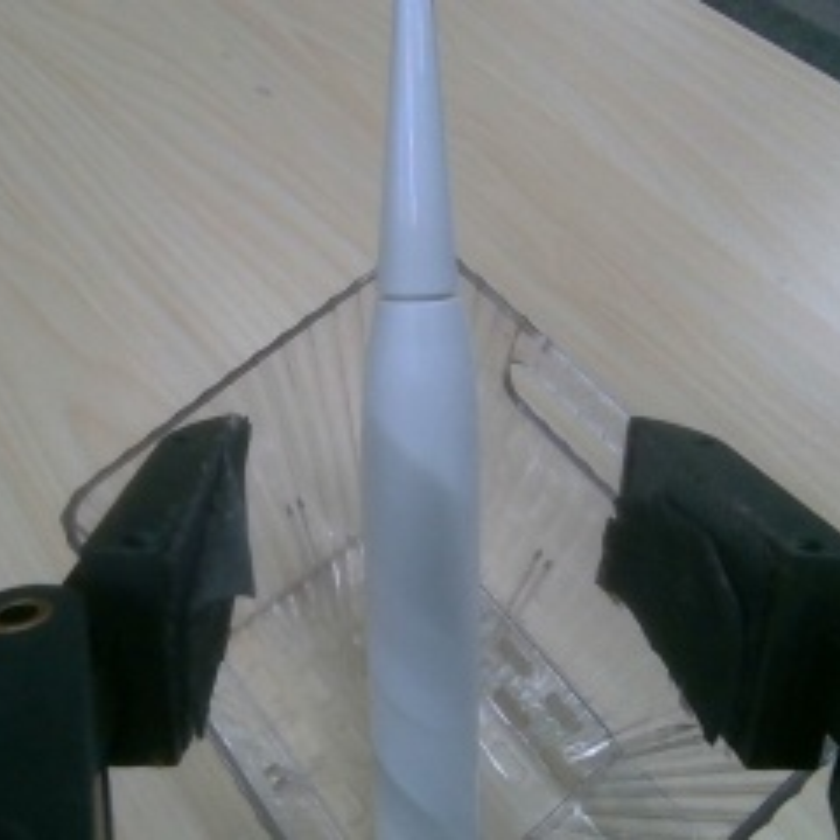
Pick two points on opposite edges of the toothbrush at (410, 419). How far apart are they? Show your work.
True size ≈ 2.0 cm
Endpoints: (365, 419), (474, 419)
Size in pixels = 474 - 365 = 109 px
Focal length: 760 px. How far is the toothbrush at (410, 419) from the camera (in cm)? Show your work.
Distance from the camera = focal length × true size / size in pixels = 760 × 2.0 / 109 = 13.9 cm
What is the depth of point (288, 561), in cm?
22.2
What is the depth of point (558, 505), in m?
0.169
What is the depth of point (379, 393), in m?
0.139
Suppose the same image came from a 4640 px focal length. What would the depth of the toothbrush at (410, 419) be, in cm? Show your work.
Distance from the camera = focal length × true size / size in pixels = 4640 × 2.0 / 109 = 85.1 cm
